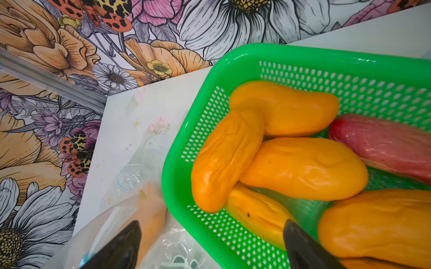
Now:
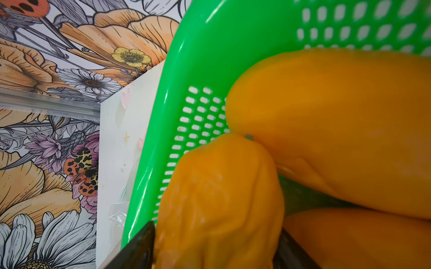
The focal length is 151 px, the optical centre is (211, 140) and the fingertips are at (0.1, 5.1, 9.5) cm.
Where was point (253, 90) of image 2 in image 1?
[244, 90]
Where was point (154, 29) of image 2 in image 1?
[184, 56]
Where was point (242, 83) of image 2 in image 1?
[238, 89]
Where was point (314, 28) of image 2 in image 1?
[265, 74]
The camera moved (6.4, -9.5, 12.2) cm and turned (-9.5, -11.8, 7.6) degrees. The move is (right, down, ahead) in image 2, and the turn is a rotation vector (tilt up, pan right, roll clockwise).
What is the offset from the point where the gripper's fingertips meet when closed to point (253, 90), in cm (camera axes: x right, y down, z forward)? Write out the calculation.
Match in image 1: (244, 90)
Lens distortion: small, but non-square pixels can throw off triangulation
Estimated depth ≈ 9.6 cm
Right of the camera ≈ 2.7 cm
Down from the camera ≈ -3.0 cm
Offset = (right, down, depth) − fingertips = (2.7, -3.0, 9.6) − (0.1, 5.1, 9.5) = (2.6, -8.1, 0.1) cm
Between the fingers? no
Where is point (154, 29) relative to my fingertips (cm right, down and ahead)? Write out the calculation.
Match in image 1: (184, 56)
Lens distortion: small
Without the rotation = (184, 56) rotated by (9.5, 11.8, -7.6) degrees = (201, 25)
Disparity in x = 201 − 154 = 47 px
Pixels from centre = 201 − 211 = -10 px
Depth = (focal length × move right − pixels from centre × move ahead) / disparity = (151 × 6.4 − (-10) × 12.2) / 47 = (966.4 − (-122)) / 47 = 1088.4 / 47 = 23.2 cm
Right of the camera ≈ -8.8 cm
Down from the camera ≈ -15.9 cm
Offset = (right, down, depth) − fingertips = (-8.8, -15.9, 23.2) − (0.1, 5.1, 9.5) = (-8.9, -21.0, 13.7) cm
Between the fingers? no
